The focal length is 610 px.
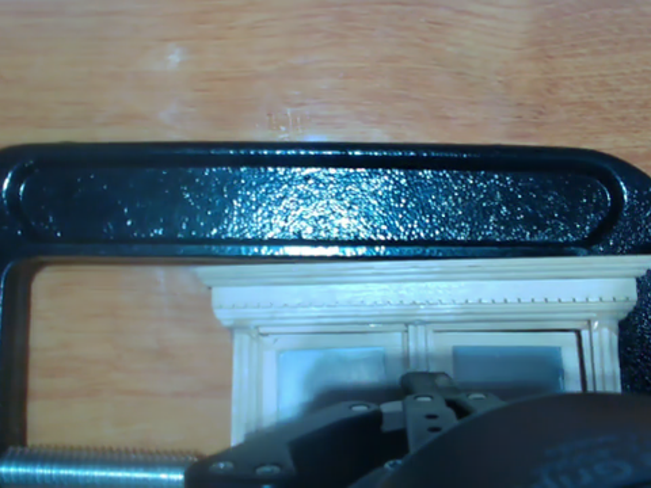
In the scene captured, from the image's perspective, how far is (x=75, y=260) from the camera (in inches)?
9.47

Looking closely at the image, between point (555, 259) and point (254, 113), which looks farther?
point (254, 113)

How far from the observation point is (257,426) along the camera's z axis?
218mm

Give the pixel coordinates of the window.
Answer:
(425,315)

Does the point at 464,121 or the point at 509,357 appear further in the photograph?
the point at 464,121

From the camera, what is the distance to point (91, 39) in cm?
25.4

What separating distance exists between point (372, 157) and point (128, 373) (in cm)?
12.8

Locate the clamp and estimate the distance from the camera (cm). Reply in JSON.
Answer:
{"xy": [286, 204], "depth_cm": 23.5}

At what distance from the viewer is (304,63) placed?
0.833 ft

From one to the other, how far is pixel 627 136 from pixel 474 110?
0.209ft

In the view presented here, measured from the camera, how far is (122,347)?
24.4 centimetres

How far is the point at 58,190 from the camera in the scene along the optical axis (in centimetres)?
23.6

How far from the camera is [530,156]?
237 mm

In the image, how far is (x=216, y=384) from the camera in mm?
243

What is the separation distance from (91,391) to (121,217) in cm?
7.0

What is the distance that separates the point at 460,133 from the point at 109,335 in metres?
0.163

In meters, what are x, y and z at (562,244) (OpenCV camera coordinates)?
(0.090, 0.000, 0.234)

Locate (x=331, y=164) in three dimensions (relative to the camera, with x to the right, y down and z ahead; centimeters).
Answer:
(0.2, -3.1, 23.7)
